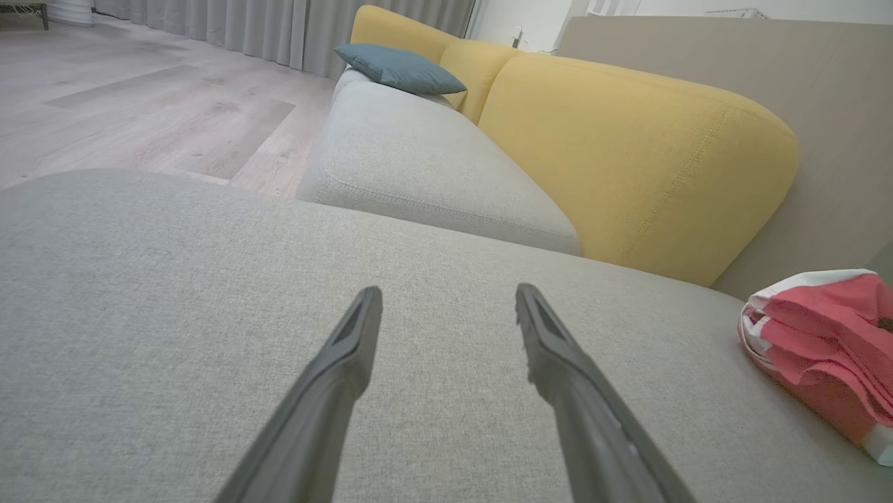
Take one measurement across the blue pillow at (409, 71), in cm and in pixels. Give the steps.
Real span ~ 66.4 cm
Endpoints: (335, 48), (466, 89)
Span in pixels = sqrt((466 - 335)**2 + (89 - 48)**2) = 137 px
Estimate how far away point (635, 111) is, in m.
0.71
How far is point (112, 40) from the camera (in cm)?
204.7
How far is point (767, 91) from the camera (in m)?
0.73
